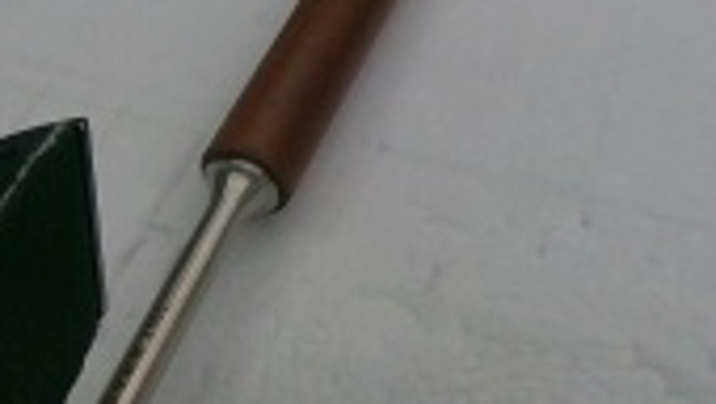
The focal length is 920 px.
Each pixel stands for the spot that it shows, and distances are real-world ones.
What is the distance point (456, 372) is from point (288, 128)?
0.051 m

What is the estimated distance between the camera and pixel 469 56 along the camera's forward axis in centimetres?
19.9

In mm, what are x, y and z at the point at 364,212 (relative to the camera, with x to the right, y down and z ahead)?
(1, 2, 173)

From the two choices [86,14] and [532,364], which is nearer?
[532,364]

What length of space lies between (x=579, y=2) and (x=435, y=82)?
4.2 centimetres

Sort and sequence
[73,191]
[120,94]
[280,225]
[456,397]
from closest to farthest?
[73,191], [456,397], [280,225], [120,94]

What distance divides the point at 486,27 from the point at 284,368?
9.4 cm

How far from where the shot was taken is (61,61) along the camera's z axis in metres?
0.202

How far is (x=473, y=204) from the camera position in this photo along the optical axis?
174 mm

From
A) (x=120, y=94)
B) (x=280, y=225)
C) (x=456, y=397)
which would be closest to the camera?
(x=456, y=397)

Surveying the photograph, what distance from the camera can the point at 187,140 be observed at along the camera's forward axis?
186 mm

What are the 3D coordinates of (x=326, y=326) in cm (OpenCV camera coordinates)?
(-0.6, 2.1, 15.8)

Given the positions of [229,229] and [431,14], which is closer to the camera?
[229,229]

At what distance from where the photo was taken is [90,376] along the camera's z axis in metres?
0.153

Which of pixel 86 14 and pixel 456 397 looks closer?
pixel 456 397

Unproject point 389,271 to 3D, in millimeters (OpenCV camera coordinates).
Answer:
(5, 12, 165)

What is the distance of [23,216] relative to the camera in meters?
0.082

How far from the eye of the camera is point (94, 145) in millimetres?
186

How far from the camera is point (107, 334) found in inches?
6.24

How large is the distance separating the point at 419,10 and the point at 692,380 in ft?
0.334

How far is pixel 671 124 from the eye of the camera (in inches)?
7.27

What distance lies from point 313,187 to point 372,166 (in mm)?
13

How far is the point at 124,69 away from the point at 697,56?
0.409ft
